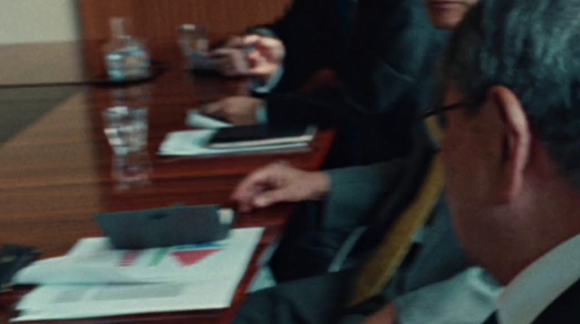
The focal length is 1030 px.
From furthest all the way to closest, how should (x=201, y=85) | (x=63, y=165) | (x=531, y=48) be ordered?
(x=201, y=85) → (x=63, y=165) → (x=531, y=48)

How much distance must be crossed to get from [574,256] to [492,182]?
0.09 meters

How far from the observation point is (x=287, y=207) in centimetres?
167

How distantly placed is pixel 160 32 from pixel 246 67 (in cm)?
283

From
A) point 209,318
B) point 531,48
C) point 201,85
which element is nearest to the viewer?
point 531,48

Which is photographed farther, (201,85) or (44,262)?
(201,85)

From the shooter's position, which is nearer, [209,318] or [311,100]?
[209,318]

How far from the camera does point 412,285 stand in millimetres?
1572

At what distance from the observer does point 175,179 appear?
1828 mm

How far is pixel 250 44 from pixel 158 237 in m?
1.31

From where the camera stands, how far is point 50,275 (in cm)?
137

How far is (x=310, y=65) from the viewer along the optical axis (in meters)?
2.78

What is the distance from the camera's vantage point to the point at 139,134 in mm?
1960

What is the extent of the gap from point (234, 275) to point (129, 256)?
0.57 ft

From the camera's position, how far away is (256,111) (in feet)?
7.29

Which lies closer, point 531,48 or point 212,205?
point 531,48

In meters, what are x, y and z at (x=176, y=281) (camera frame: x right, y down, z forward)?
(-0.14, 0.15, 1.34)

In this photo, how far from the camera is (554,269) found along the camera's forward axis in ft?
2.82

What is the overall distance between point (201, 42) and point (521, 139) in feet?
6.43

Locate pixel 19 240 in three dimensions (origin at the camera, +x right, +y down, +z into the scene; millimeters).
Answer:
(-398, 116, 1568)

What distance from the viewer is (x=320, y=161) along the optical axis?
1911 millimetres

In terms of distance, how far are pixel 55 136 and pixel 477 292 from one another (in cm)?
110

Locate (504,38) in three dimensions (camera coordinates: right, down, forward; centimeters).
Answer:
(17, -10, 83)
